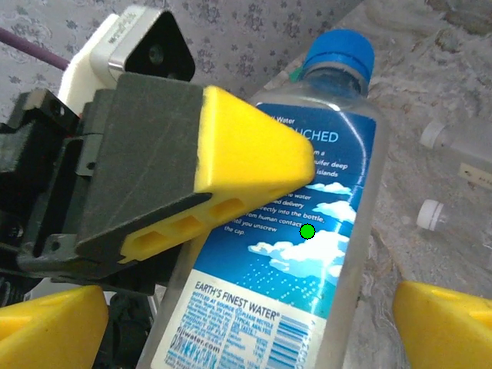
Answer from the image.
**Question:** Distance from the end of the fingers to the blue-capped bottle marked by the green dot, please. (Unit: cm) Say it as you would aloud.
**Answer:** Three centimetres

